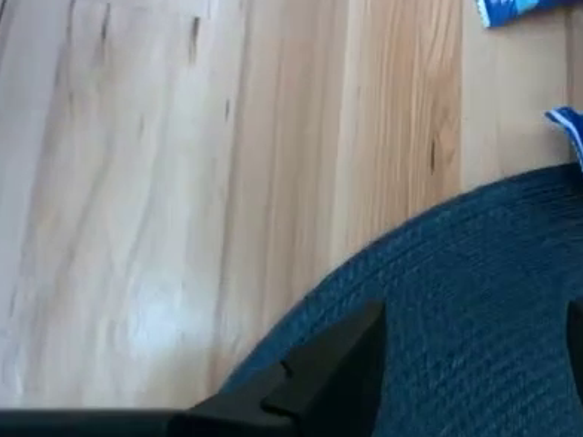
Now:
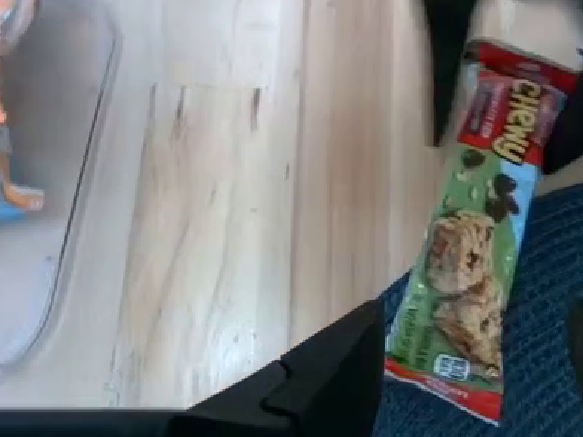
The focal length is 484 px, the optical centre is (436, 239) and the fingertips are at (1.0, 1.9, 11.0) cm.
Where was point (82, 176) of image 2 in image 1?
out of view
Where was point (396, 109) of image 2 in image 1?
[351, 48]
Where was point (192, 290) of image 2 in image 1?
[111, 234]
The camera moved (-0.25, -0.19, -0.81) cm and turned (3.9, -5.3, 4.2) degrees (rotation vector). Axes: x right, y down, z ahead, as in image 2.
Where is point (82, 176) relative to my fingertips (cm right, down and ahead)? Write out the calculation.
Same point in image 1: out of view, so can't triangulate
Depth by eye ≈ 16.4 cm
Right of the camera ≈ -12.2 cm
Down from the camera ≈ -2.2 cm
Offset = (right, down, depth) − fingertips = (-12.2, -2.2, 16.4) − (1.0, 1.9, 11.0) = (-13.2, -4.1, 5.4) cm
Between the fingers? no
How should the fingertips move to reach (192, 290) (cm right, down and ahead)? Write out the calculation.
Same point in image 1: (111, 234)
Lens distortion: small, but the shift is too small to rely on once the turn is undone
Depth by eye ≈ 15.8 cm
Right of the camera = (x − centre x) × depth / focal length = (192 − 436) × 15.8 / 484 = -8.0 cm
Down from the camera = (y − centre y) × depth / focal length = (290 − 239) × 15.8 / 484 = 1.7 cm
Offset = (right, down, depth) − fingertips = (-8.0, 1.7, 15.8) − (1.0, 1.9, 11.0) = (-9.0, -0.2, 4.8) cm
Between the fingers? no
